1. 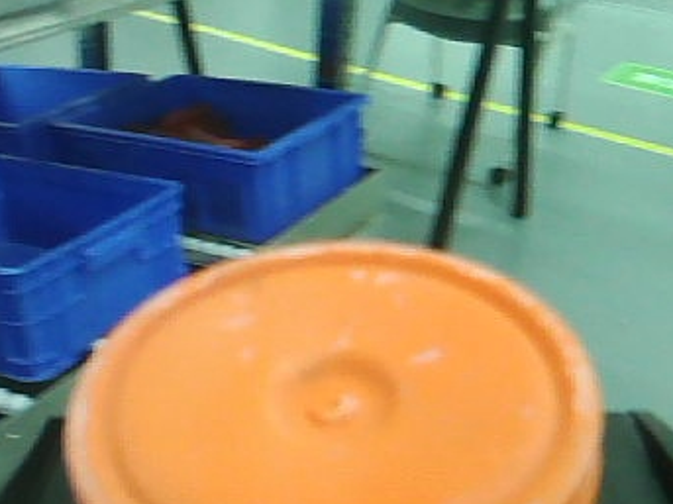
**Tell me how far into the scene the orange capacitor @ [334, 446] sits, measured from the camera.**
About 0.085 meters

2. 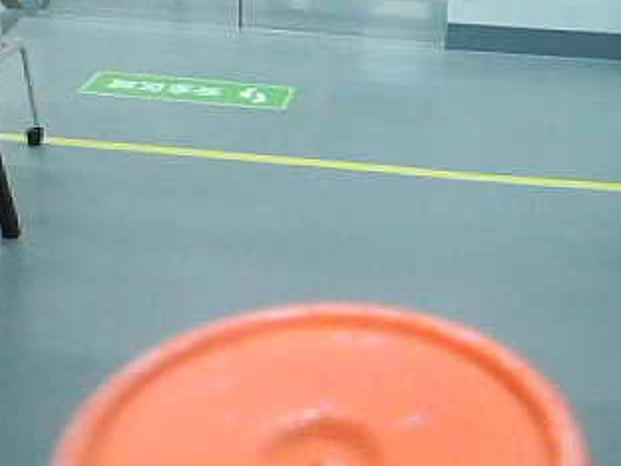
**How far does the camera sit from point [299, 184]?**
About 2.917 meters

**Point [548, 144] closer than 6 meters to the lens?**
Yes

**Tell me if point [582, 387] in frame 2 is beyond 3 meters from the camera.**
No

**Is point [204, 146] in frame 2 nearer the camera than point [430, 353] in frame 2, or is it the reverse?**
Point [430, 353] in frame 2

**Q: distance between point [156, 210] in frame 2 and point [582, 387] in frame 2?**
About 1.279 meters

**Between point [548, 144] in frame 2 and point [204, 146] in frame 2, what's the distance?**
About 1.141 meters

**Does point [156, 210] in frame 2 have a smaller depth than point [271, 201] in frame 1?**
No

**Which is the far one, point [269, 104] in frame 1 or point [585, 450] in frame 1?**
Point [269, 104] in frame 1

